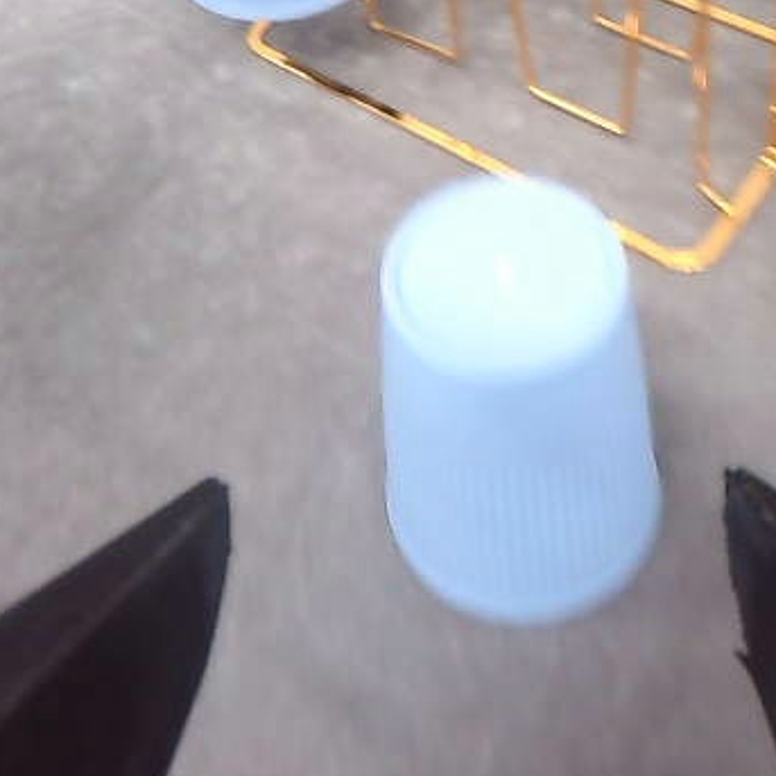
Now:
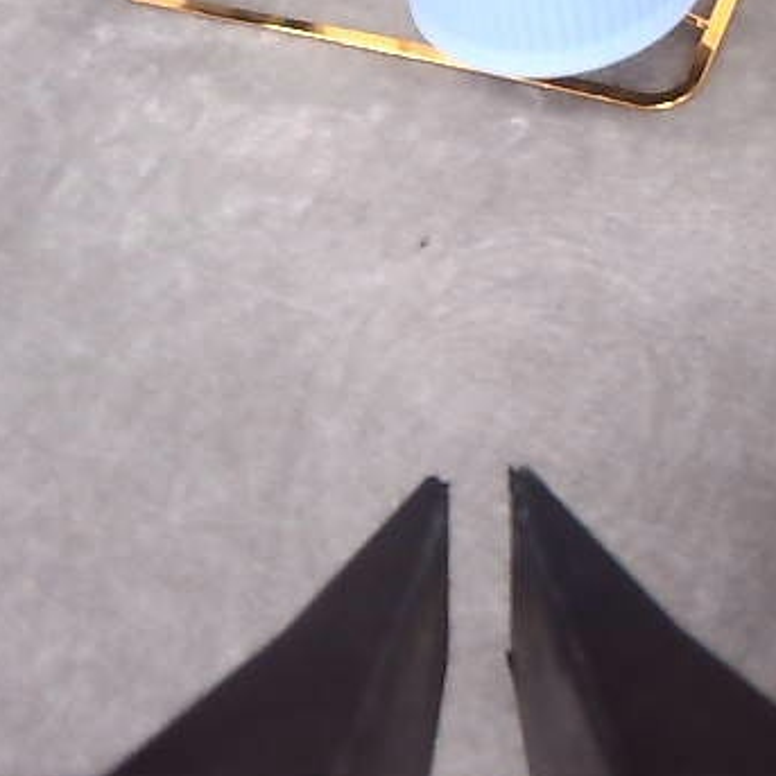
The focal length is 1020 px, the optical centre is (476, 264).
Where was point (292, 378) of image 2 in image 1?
[325, 411]
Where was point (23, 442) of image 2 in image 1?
[83, 405]
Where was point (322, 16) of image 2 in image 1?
[413, 111]
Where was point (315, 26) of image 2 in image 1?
[406, 117]
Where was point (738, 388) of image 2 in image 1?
[689, 514]
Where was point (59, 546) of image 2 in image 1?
[98, 501]
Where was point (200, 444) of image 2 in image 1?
[235, 446]
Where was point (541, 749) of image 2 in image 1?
on the gripper
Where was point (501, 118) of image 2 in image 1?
hidden
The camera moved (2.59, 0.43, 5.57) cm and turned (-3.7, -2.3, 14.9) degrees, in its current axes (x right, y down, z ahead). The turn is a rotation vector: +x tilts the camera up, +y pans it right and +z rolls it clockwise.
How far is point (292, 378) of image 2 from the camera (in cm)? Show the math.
Match in image 1: (325, 411)
Lens distortion: small
Without the rotation = (325, 411) rotated by (3.7, 2.3, -14.9) degrees = (401, 373)
Disparity in x = 401 - 292 = 109 px
Pixels from centre = 401 - 476 = -75 px
Depth = (focal length × move right - pixels from centre × move ahead) / disparity = (1020 × 2.59 - (-75) × 5.57) / 109 = (2641.8 - (-417.75)) / 109 = 3059.55 / 109 = 28.1 cm
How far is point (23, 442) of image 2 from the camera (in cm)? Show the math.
Match in image 1: (83, 405)
Lens distortion: small
Without the rotation = (83, 405) rotated by (3.7, 2.3, -14.9) degrees = (172, 426)
Disparity in x = 172 - 23 = 149 px
Pixels from centre = 172 - 476 = -304 px
Depth = (focal length × move right - pixels from centre × move ahead) / disparity = (1020 × 2.59 - (-304) × 5.57) / 149 = (2641.8 - (-1693.28)) / 149 = 4335.08 / 149 = 29.1 cm
